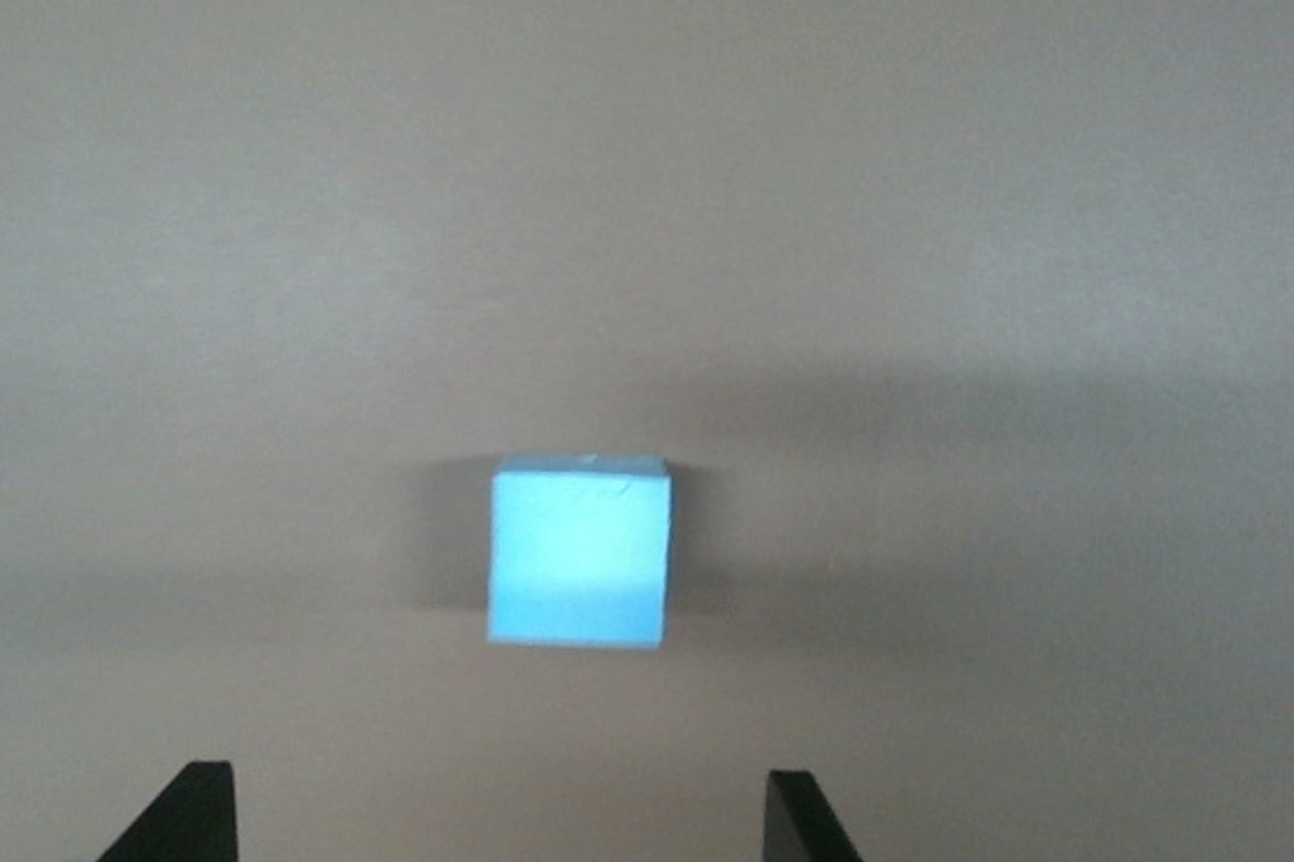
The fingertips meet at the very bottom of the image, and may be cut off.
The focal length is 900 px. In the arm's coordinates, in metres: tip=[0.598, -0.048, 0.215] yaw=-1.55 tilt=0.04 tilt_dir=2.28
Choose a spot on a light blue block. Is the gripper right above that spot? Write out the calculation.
Light blue block: at (579, 570)
Spot straight below the gripper: (541, 614)
Error right in the image ≈ 0.013 m
Error up in the image ≈ 0.015 m
Image right, in the arm's axes = (cos(yaw), sin(yaw)) = (cos(-1.55), sin(-1.55)) = (0.021, -1.000)
Image up, in the arm's axes = (-sin(yaw), cos(yaw)) = (1.000, 0.021)
Move = error right * image right + error up * image up = 0.013 * (0.021, -1.000) + 0.015 * (1.000, 0.021) = (0.015, -0.013) m
Goal = tip + move = (0.598, -0.048) + (0.015, -0.013) = (0.613, -0.061) m
Length of the move = sqrt(0.015^2 + (-0.013)^2) = 0.01985 m
Lined up (within 0.02 m)? 0.01985 < 0.02, so yes
